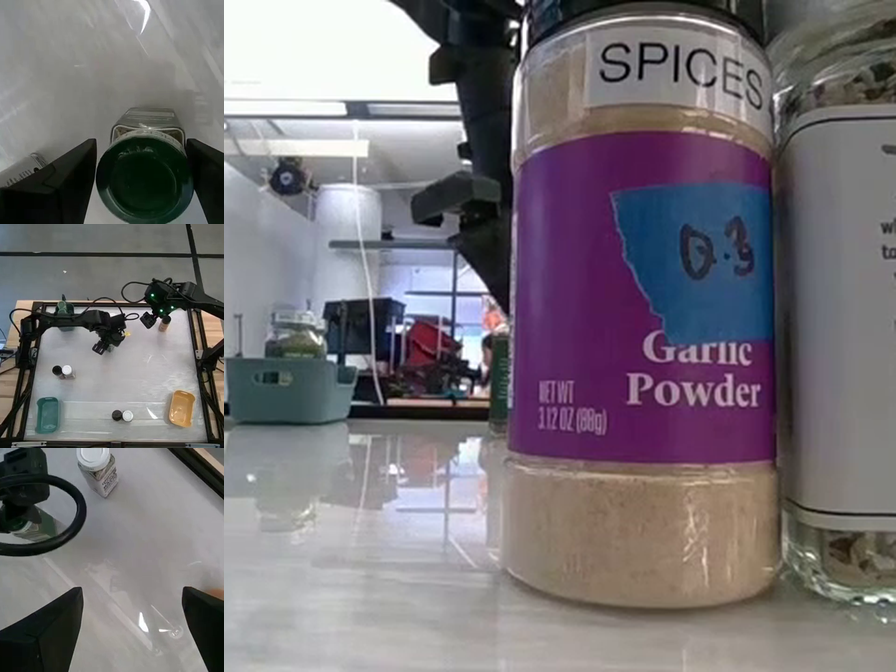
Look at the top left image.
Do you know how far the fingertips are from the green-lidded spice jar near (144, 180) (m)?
0.024
